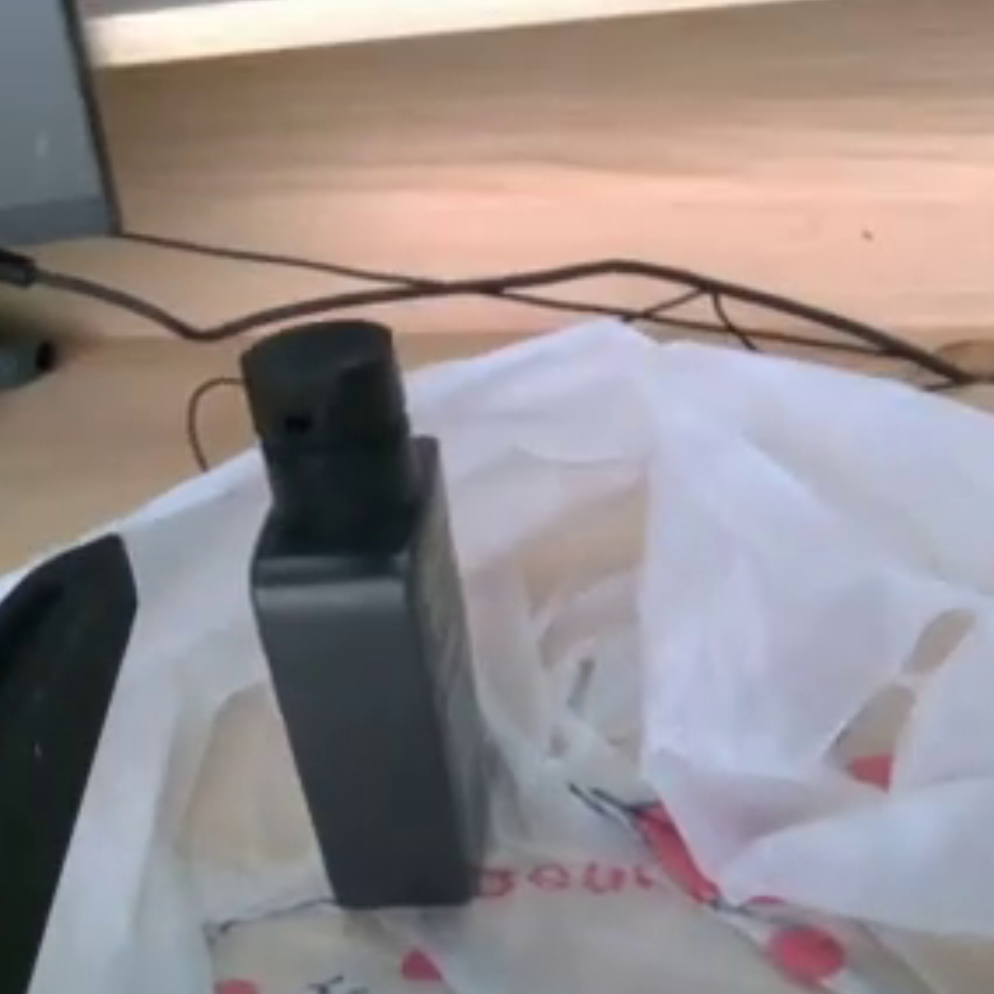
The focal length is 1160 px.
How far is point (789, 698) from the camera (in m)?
0.285
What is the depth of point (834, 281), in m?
0.537
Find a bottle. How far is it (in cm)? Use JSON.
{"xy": [365, 635], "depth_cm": 23.8}
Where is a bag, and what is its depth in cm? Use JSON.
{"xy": [789, 544], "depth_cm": 29.4}
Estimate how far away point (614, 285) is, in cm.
55.5
